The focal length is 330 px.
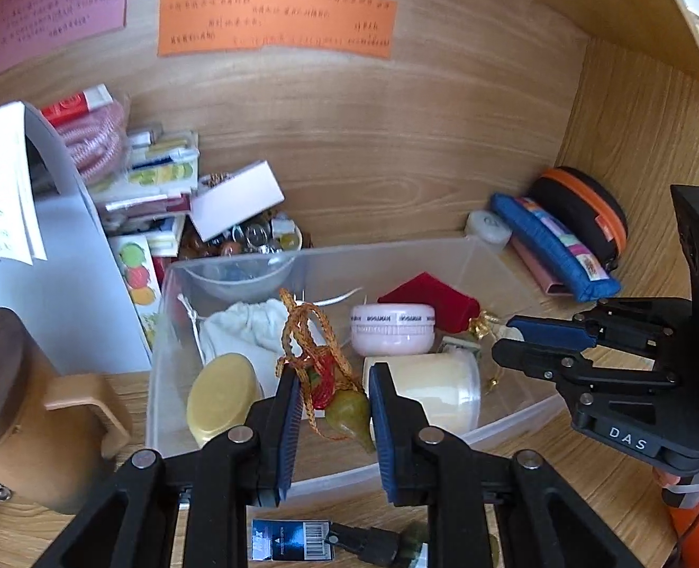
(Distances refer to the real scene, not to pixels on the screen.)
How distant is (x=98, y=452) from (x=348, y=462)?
0.165 m

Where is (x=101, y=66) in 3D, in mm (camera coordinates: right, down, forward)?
(-202, -183, 163)

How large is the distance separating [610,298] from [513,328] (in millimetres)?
78

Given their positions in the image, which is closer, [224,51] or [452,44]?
[224,51]

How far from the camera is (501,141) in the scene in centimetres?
36.7

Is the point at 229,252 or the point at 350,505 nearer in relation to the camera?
the point at 350,505

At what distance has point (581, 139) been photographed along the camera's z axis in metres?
0.360

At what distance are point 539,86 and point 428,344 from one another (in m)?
0.384

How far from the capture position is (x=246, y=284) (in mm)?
234

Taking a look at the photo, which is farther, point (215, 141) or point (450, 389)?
point (215, 141)

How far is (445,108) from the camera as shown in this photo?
0.315 m

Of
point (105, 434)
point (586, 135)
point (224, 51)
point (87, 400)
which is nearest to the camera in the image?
point (87, 400)

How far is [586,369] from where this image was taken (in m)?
0.126

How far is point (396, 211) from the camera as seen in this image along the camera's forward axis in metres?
0.383

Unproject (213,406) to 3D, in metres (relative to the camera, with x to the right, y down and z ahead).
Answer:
(-0.049, 0.044, 0.104)

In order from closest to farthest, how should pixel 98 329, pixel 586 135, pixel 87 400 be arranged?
1. pixel 87 400
2. pixel 98 329
3. pixel 586 135

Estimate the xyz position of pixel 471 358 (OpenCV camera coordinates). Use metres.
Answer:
(0.073, 0.044, 0.181)

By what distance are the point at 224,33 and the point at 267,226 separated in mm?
179

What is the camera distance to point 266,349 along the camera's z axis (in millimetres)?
191

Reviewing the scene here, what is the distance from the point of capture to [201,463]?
0.060 meters

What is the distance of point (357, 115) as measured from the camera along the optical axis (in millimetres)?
290

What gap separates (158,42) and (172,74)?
3.4 centimetres

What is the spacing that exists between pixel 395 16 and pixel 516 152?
25.6cm
